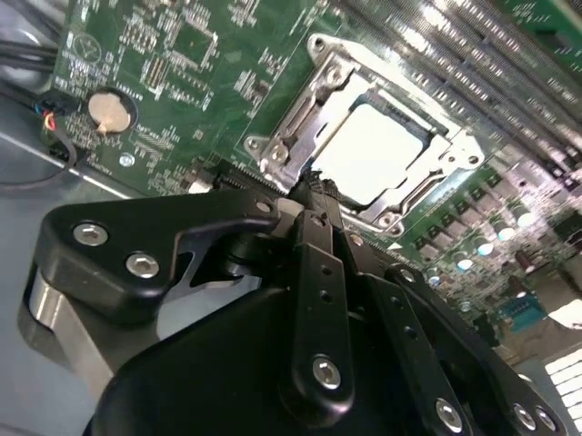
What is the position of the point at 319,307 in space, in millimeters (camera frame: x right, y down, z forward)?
(7, 20, 77)

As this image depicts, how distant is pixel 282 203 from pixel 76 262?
7.6 centimetres

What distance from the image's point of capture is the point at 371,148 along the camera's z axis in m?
0.169

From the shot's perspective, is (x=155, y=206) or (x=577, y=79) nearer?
(x=155, y=206)

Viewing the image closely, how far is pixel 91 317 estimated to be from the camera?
0.067m

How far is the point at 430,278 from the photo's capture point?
0.709 ft

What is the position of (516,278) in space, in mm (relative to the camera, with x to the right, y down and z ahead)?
(141, 38, 221)

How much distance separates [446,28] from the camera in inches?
5.61

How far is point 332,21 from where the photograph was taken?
14.6 cm

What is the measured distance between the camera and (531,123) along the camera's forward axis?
163 mm

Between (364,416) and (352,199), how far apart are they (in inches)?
5.26

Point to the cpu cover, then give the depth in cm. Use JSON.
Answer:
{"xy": [309, 113], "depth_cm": 16.3}

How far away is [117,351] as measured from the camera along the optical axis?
64 millimetres

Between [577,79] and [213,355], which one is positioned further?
[577,79]

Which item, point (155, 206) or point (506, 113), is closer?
point (155, 206)

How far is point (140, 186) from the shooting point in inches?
7.93

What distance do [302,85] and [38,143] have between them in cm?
14.1

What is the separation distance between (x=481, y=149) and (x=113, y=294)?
172mm
